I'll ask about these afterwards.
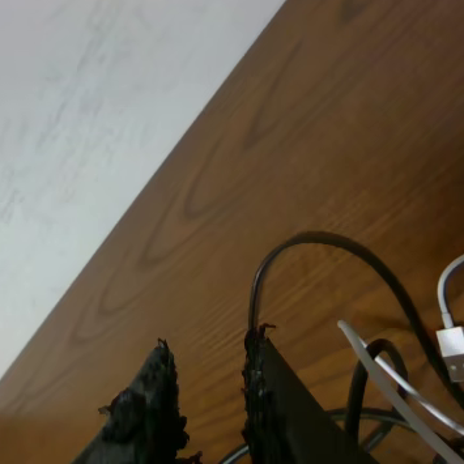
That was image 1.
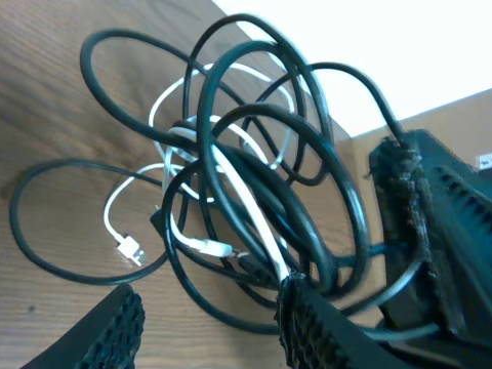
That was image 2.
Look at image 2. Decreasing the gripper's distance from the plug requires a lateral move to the left.
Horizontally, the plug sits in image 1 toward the right.
